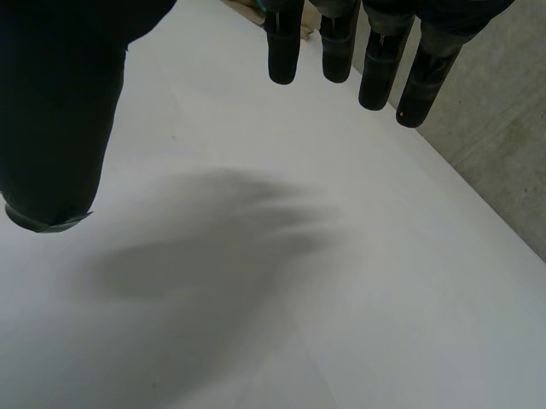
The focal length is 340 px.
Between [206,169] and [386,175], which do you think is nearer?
[206,169]

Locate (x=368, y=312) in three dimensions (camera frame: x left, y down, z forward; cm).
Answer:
(-6.3, 7.0, 21.3)

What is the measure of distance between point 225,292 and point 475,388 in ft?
0.60

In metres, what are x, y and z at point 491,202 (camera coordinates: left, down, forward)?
(-0.386, 0.001, 0.579)

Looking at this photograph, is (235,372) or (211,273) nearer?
(235,372)

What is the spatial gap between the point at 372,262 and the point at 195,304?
0.479ft

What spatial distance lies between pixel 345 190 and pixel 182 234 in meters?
0.17

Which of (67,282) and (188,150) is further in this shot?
(188,150)

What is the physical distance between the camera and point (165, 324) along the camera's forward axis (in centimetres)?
14.2

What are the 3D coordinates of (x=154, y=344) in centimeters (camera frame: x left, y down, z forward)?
(4.6, 5.7, 13.4)

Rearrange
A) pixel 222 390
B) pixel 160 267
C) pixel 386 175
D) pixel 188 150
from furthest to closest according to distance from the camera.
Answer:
pixel 386 175
pixel 188 150
pixel 160 267
pixel 222 390

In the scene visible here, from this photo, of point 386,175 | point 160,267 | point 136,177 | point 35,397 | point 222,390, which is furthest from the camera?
point 386,175

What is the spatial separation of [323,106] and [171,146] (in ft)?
0.85

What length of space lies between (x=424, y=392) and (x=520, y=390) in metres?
0.11

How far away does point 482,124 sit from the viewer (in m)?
0.58

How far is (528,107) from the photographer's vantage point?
0.54m

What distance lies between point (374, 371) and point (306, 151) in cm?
19.2

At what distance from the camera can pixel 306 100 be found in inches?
16.10

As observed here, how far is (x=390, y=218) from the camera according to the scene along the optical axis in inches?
12.45

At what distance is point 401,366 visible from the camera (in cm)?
19.6

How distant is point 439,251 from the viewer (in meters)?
0.33

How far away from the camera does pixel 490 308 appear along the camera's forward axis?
306 millimetres

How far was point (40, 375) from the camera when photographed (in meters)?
0.11
